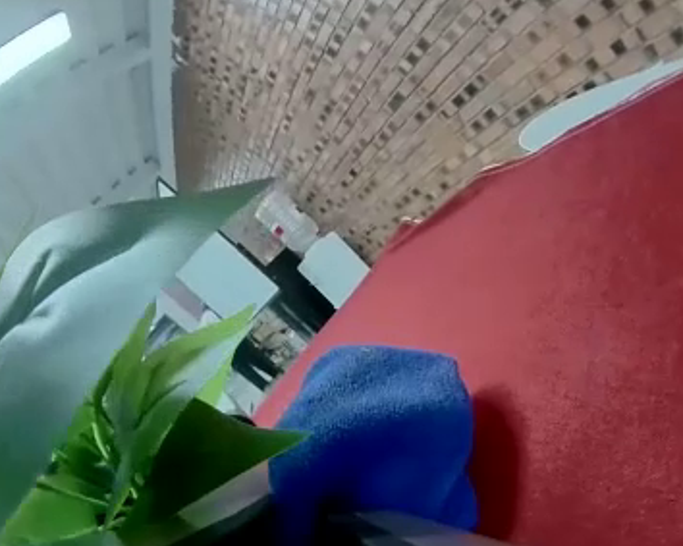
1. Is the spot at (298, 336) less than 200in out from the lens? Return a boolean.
True
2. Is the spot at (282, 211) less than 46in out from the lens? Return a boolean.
False
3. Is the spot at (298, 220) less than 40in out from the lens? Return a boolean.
False
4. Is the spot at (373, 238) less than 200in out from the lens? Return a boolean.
True
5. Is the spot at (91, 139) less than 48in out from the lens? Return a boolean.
False
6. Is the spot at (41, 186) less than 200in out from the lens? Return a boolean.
True
